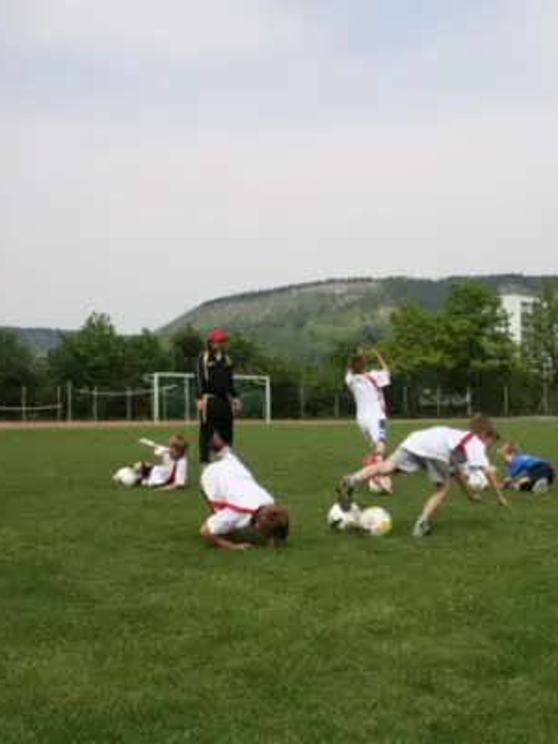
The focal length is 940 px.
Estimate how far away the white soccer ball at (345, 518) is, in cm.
993.8
